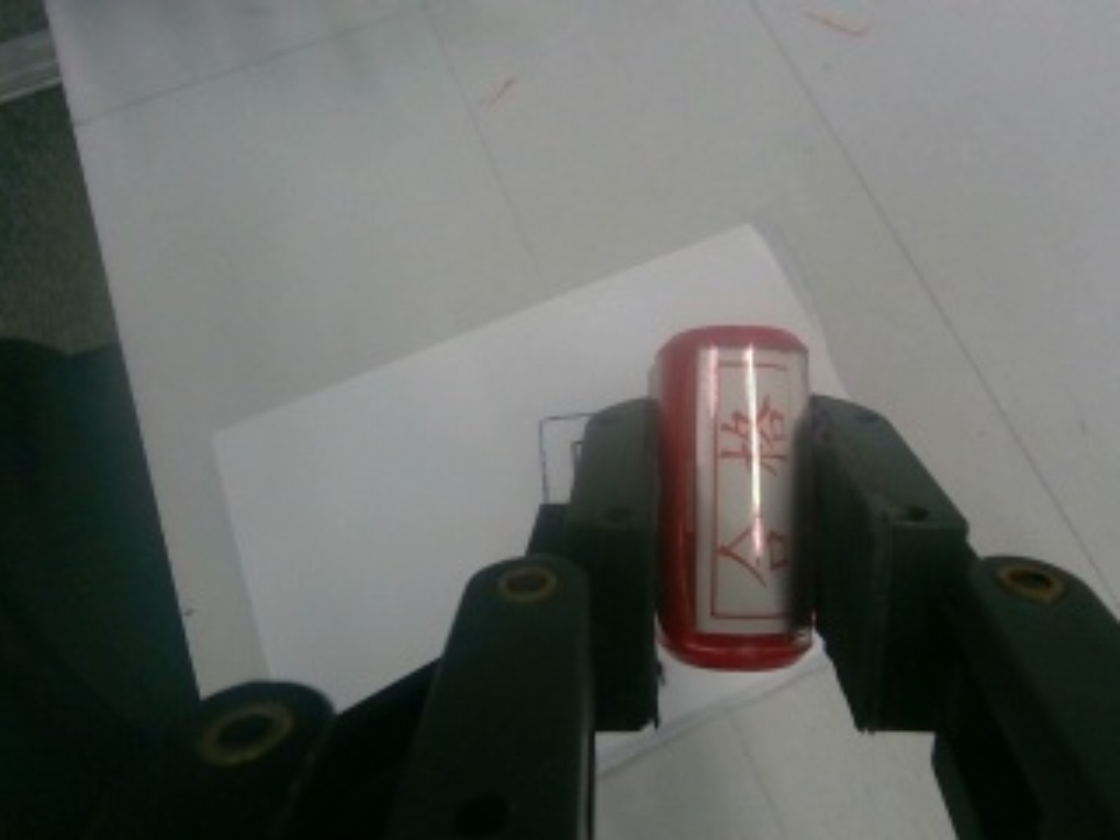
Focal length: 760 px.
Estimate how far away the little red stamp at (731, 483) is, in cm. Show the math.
Actual size ~ 4.3 cm
Endpoints: (731, 327), (731, 670)
Apparent size = 670 - 327 = 343 px
Distance from the camera = focal length * actual size / apparent size = 760 * 4.3 / 343 = 9.5 cm
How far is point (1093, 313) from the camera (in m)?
0.196
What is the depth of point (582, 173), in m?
0.210
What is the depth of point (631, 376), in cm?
19.1
